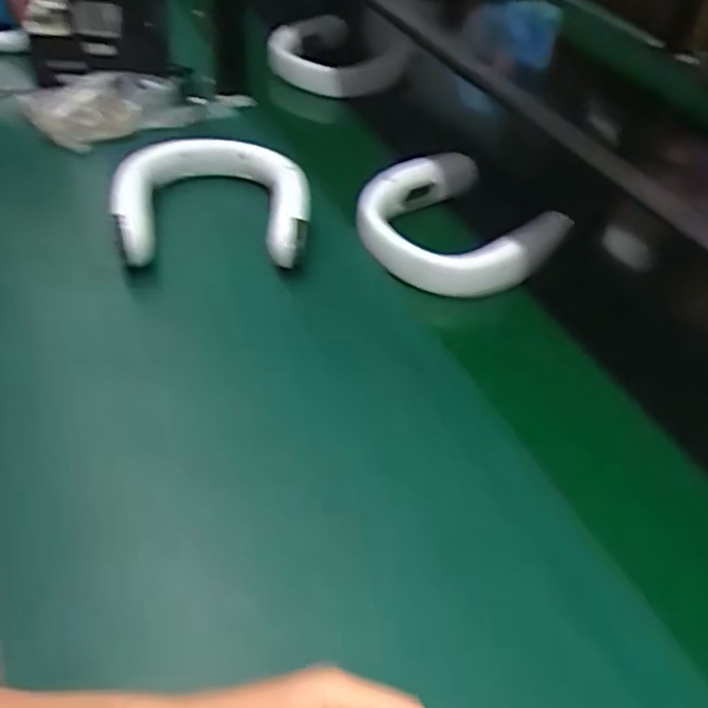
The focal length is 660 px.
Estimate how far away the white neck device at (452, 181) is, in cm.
71.8
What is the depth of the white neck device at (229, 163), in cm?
69.0
